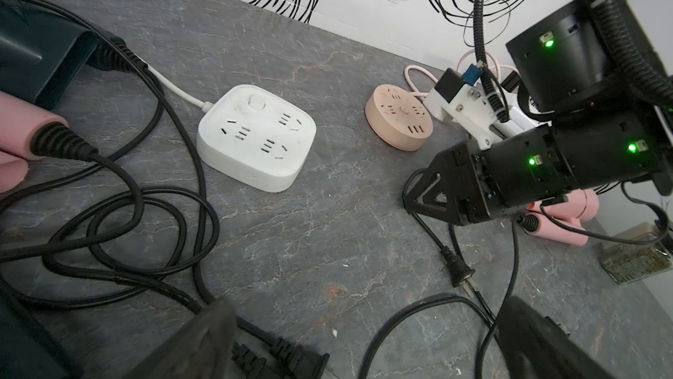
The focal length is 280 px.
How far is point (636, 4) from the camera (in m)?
0.62
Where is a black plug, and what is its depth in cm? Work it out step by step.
Position in the image: (302, 362)
Edge pixels: (278, 360), (322, 375)
Apparent size = √((322 - 278)² + (375 - 360)²) = 46 px
True size ≈ 3.2 cm
Distance from the camera = focal length · true size / apparent size = 280 · 3.2 / 46 = 19.5 cm
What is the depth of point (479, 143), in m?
0.28
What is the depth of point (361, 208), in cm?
31.2
